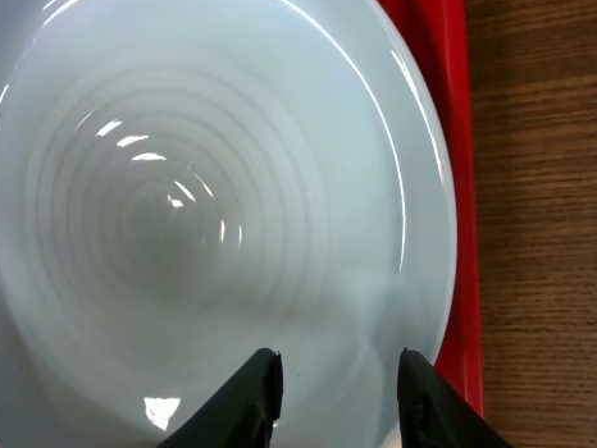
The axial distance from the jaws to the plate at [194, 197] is 1.9 in.
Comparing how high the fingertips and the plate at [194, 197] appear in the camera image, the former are lower.
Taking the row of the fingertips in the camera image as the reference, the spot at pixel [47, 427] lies below it.
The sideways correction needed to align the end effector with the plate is 1.8 in left.
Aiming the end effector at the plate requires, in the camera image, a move up.
